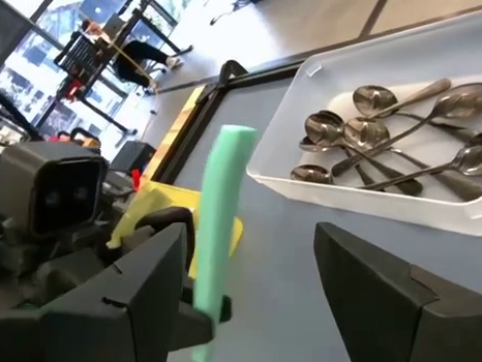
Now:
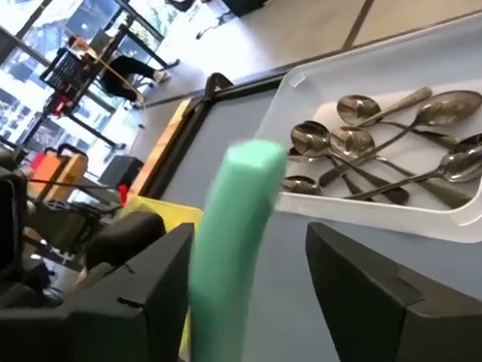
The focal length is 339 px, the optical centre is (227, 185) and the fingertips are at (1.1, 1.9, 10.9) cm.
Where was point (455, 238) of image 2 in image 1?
[467, 230]
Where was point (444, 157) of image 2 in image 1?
[460, 150]
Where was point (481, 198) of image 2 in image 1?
out of view
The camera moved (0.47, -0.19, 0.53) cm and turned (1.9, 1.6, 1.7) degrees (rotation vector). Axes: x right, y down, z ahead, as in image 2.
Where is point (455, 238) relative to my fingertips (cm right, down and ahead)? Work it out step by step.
In image 1: (467, 230)
Lens distortion: small
Corrected for the turn = (467, 230) rotated by (-1.9, -1.6, -1.7) degrees = (455, 234)
Disparity in y = 234 − 238 = -4 px, too small to triangulate
Depth by eye ≈ 25.8 cm
Right of the camera ≈ 17.6 cm
Down from the camera ≈ 4.1 cm
Offset = (right, down, depth) − fingertips = (17.6, 4.1, 25.8) − (1.1, 1.9, 10.9) = (16.5, 2.2, 14.9) cm
Between the fingers? no
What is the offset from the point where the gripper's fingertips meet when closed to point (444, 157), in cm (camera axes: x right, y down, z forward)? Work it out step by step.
In image 1: (460, 150)
Lens distortion: small
Corrected for the turn = (460, 150) rotated by (-1.9, -1.6, -1.7) degrees = (445, 155)
Disparity in y = 155 − 157 = -2 px, too small to triangulate
Depth by eye ≈ 29.2 cm
Right of the camera ≈ 18.9 cm
Down from the camera ≈ -2.4 cm
Offset = (right, down, depth) − fingertips = (18.9, -2.4, 29.2) − (1.1, 1.9, 10.9) = (17.8, -4.3, 18.3) cm
Between the fingers? no
